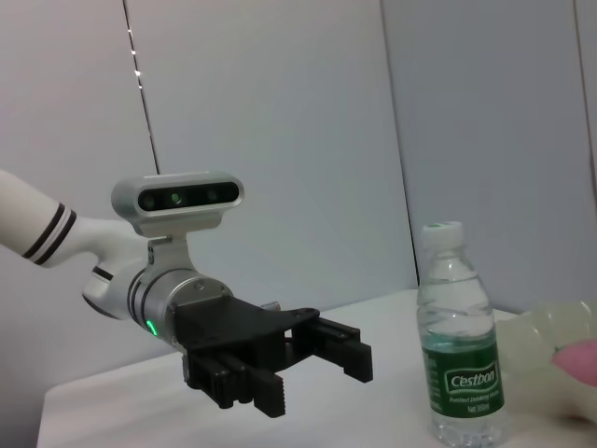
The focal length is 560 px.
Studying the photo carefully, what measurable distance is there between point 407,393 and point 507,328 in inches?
4.77

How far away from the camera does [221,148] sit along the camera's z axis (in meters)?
0.859

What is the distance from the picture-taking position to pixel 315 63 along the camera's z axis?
2.963ft

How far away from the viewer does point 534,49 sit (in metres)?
0.651

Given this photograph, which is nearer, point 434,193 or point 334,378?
point 334,378

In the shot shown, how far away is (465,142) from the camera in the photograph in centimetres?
80.2

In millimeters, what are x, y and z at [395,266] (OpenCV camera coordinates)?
(160, 72, 987)

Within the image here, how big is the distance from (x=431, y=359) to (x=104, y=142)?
0.564 metres

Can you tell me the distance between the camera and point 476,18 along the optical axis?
73.1 centimetres

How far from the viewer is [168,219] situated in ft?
1.353

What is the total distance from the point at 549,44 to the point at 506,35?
6.9 centimetres

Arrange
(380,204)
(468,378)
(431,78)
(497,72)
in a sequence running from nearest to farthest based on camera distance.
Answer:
1. (468,378)
2. (497,72)
3. (431,78)
4. (380,204)

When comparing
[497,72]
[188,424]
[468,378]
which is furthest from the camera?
[497,72]

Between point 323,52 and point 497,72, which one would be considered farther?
point 323,52

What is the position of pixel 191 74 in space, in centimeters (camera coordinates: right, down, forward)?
(-16.6, -22.2, 83.5)

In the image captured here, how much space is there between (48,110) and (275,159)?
0.328 metres

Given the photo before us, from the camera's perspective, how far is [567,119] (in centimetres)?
62.8

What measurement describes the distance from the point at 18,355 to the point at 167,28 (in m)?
0.499

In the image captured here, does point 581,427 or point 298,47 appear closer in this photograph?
point 581,427

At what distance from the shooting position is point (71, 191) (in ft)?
2.592

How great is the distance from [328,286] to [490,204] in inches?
11.79

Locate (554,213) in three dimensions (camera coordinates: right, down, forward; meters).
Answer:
(0.296, -0.014, 0.674)

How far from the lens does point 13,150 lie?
75.8 centimetres
